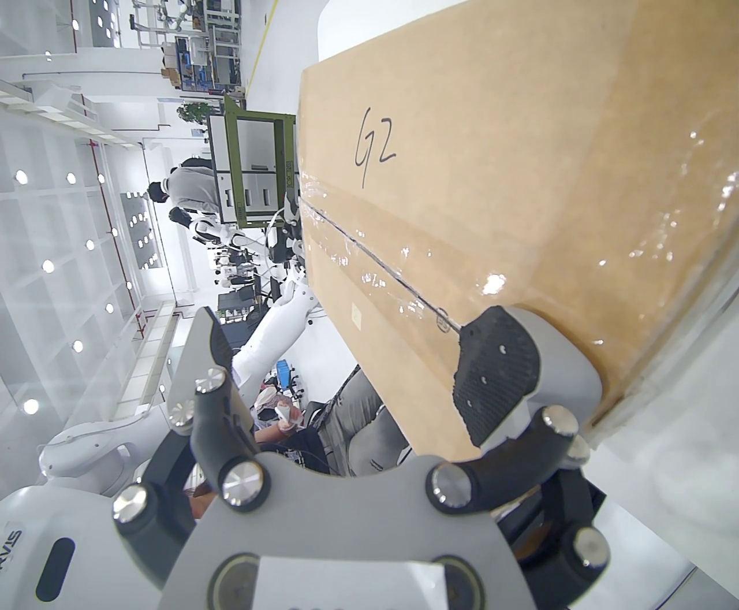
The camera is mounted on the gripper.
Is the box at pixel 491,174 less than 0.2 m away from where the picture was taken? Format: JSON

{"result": true}

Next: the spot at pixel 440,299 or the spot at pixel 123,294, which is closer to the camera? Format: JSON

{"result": "spot at pixel 440,299"}

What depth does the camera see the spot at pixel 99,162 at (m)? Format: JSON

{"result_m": 5.11}

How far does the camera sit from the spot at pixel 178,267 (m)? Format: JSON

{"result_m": 5.54}

